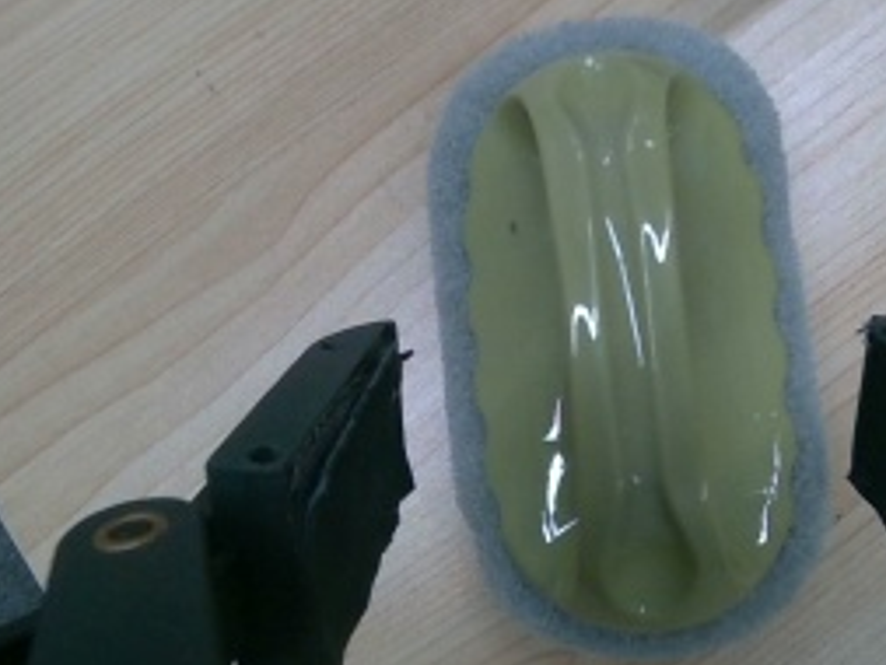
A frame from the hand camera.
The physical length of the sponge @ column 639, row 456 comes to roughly 15.1 cm.
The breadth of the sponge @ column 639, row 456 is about 8.2 cm.
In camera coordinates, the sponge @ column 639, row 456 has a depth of 13.9 cm.
